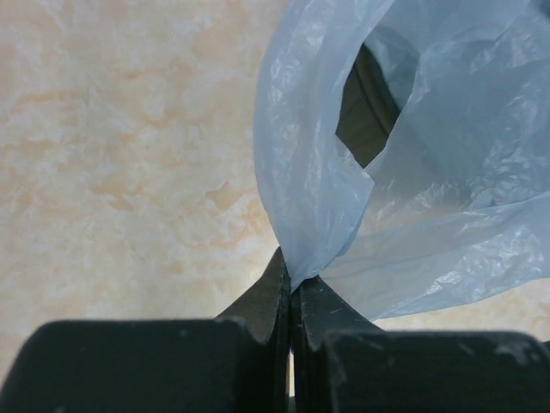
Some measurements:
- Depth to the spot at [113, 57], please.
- 42.0 cm.
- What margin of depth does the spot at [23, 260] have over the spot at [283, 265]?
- 28.7 cm.
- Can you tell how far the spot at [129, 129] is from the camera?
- 42.0 cm.
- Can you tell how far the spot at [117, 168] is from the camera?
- 41.9 cm.
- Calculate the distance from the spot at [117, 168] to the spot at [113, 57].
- 12.4 cm.
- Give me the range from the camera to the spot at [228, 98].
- 43.1 cm.
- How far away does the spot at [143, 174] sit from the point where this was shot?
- 42.1 cm.
